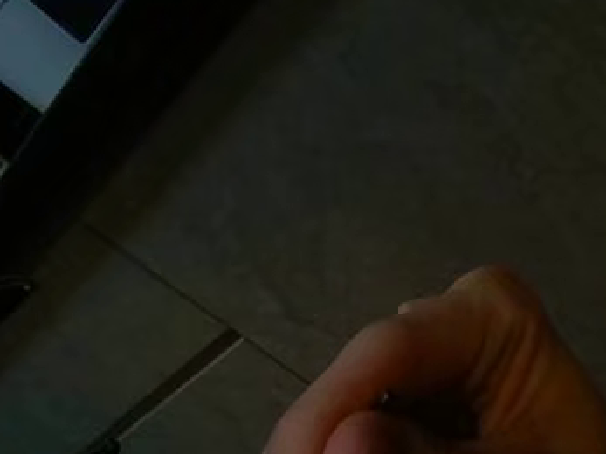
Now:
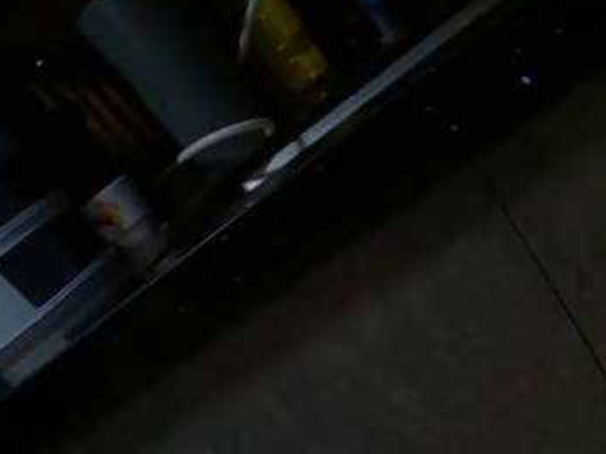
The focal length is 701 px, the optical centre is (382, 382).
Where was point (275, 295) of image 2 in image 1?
out of view
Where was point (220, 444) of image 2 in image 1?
[281, 131]
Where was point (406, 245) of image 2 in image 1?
out of view
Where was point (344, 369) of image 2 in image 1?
[398, 21]
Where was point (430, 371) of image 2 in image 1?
[492, 10]
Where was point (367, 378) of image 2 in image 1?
[424, 28]
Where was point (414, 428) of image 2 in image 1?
[480, 86]
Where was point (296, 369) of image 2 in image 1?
[346, 28]
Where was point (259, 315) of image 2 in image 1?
out of view
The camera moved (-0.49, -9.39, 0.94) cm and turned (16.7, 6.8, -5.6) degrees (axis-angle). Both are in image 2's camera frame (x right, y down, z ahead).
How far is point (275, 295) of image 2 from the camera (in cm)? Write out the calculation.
Same point in image 1: out of view, so can't triangulate
Depth by eye ~ 50.6 cm
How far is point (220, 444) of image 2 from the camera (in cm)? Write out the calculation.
Same point in image 1: (281, 131)
Lens distortion: small
With the camera's turn undone = (281, 131) rotated by (-16.7, -6.8, 5.6) degrees = (217, 330)
Disparity in y = 330 - 444 = -114 px
Pixels from centre = 330 - 382 = -52 px
Depth = (focal length * move down - pixels from centre * move ahead) / disparity = (701 * (-9.39) - (-52) * 0.94) / (-114) = (-6582.39 - (-48.88)) / (-114) = -6533.51 / (-114) = 57.3 cm
